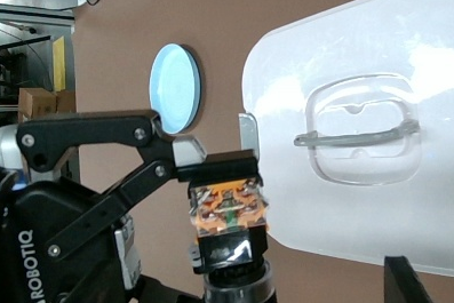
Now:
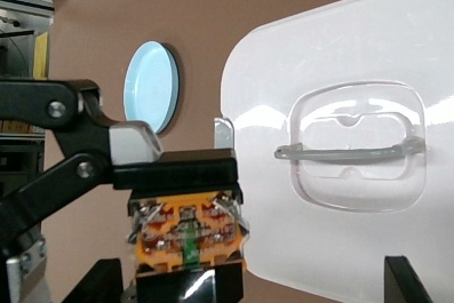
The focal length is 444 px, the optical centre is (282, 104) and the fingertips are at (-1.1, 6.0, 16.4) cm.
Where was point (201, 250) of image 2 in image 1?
[238, 218]
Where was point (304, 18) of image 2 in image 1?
[310, 22]
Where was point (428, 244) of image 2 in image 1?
[425, 208]
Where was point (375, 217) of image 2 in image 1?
[382, 189]
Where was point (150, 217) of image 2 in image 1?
[203, 199]
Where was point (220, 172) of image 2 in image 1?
[246, 166]
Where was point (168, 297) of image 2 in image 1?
[219, 250]
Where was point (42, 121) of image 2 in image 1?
[131, 142]
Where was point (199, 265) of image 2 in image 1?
[237, 228]
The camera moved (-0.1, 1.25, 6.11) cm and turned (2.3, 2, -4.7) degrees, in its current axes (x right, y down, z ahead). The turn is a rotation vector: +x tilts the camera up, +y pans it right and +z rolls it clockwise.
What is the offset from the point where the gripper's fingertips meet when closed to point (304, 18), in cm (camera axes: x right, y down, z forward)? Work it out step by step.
In image 1: (310, 22)
Lens distortion: small
With the camera's turn undone = (310, 22) rotated by (-2.3, -2, 4.7) degrees = (300, 42)
Shift in y = 42 - 18 = 24 px
Pixels from centre = 42 - 104 = -62 px
Depth = (focal length * move down - pixels from centre * move ahead) / shift = (444 * 1.25 - (-62) * 6.11) / 24 = (555 - (-378.82)) / 24 = 933.82 / 24 = 38.9 cm
Right of the camera = (x - centre x) * depth / focal length = (304 - 282) * 38.9 / 444 = 1.9 cm
Down from the camera = (y - centre y) * depth / focal length = (18 - 104) * 38.9 / 444 = -7.5 cm
From the fingertips = (right, down, depth) - fingertips = (1.9, -7.5, 38.9) - (-1.1, 6.0, 16.4) = (3.0, -13.5, 22.5) cm
Between the fingers? no
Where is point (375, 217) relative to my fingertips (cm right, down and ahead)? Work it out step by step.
In image 1: (382, 189)
Lens distortion: small
With the camera's turn undone = (382, 189) rotated by (-2.3, -2, 4.7) degrees = (359, 214)
Shift in x = 359 - 375 = -16 px
Pixels from centre = 359 - 282 = 77 px
Depth = (focal length * move right - pixels from centre * move ahead) / shift = (444 * (-0.1) - 77 * 6.11) / (-16) = (-44.4 - 470.47) / (-16) = -514.87 / (-16) = 32.2 cm
Right of the camera = (x - centre x) * depth / focal length = (375 - 282) * 32.2 / 444 = 6.7 cm
Down from the camera = (y - centre y) * depth / focal length = (217 - 104) * 32.2 / 444 = 8.2 cm
From the fingertips = (right, down, depth) - fingertips = (6.7, 8.2, 32.2) - (-1.1, 6.0, 16.4) = (7.8, 2.2, 15.8) cm
Between the fingers? no
